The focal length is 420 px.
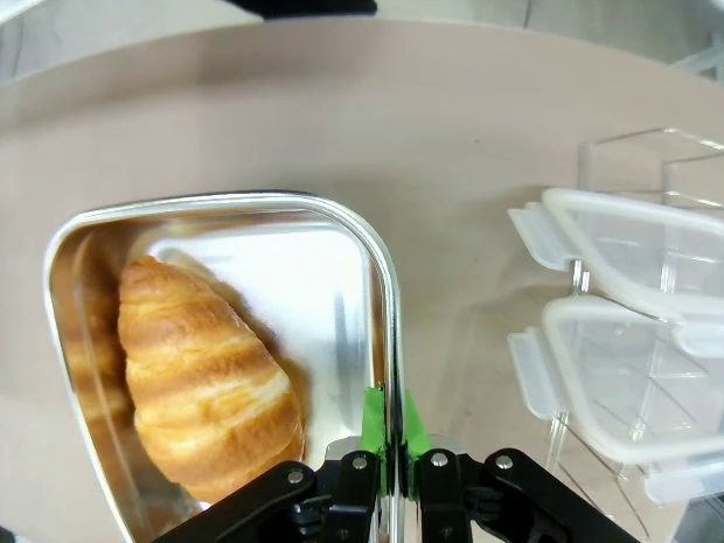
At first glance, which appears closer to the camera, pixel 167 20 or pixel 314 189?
pixel 314 189

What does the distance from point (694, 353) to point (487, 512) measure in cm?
11.5

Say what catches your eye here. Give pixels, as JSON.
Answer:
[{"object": "tin", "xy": [342, 298]}]

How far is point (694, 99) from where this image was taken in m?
0.273

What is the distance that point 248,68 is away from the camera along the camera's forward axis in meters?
0.289

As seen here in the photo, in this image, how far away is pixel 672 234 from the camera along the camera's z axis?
29.2 cm

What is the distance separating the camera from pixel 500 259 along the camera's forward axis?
0.302m

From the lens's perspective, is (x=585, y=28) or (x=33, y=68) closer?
(x=585, y=28)

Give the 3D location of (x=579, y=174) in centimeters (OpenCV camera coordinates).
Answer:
(16.7, -7.5, 29.0)

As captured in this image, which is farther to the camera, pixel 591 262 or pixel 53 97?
pixel 53 97

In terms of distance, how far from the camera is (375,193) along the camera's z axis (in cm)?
29.9

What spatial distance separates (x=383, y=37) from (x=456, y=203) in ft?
0.446

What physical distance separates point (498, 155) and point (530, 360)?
15.2 cm

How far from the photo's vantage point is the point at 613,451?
0.162 meters

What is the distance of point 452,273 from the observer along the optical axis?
0.305m

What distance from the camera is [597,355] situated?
1.012 feet

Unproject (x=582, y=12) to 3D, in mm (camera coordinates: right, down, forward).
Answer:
(702, -837, 1051)

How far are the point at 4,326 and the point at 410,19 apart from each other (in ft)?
1.587
